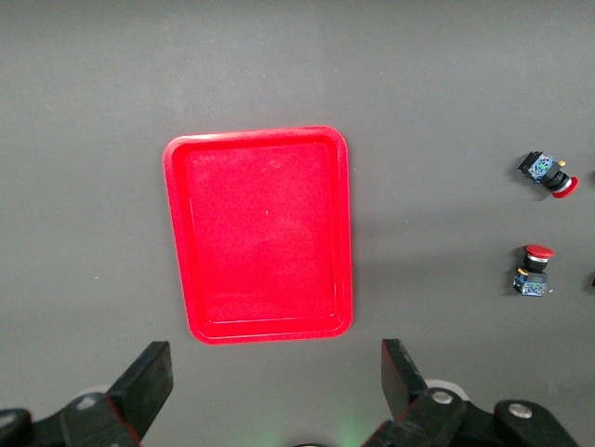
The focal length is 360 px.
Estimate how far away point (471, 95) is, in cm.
52.4
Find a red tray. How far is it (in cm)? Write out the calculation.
Location: (258, 197)
Edge pixels: (254, 132), (266, 340)
Size in pixels = sqrt((266 - 254)**2 + (340 - 132)**2) = 208 px
True size ~ 33.4 cm
Depth = focal length * true size / size in pixels = 360 * 33.4 / 208 = 57.8 cm
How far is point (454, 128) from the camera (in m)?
0.535
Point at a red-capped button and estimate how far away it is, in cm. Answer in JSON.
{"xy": [542, 251], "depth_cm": 56.3}
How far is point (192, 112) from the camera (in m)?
0.526
